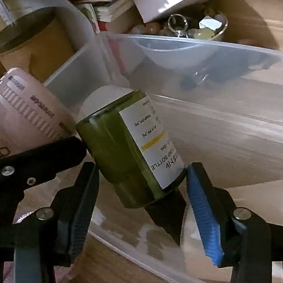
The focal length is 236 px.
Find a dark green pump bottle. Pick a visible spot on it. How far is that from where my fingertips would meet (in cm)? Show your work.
Where the fingertips would meet: pixel (142, 175), depth ≈ 12.9 cm
Dark green pump bottle: pixel (121, 147), depth ≈ 10.5 cm
Ahead = object depth - fingertip depth = 10.5 - 12.9 = -2.4 cm
Right of the fingertips ≈ -1.0 cm
Down from the fingertips ≈ -2.0 cm
Total distance = √(ahead² + right² + down²) = √((-2.4)² + (-1.0)² + (-2.0)²) = 3.3 cm
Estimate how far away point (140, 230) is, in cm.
16.1
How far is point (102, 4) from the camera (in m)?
0.23
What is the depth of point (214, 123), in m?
0.21
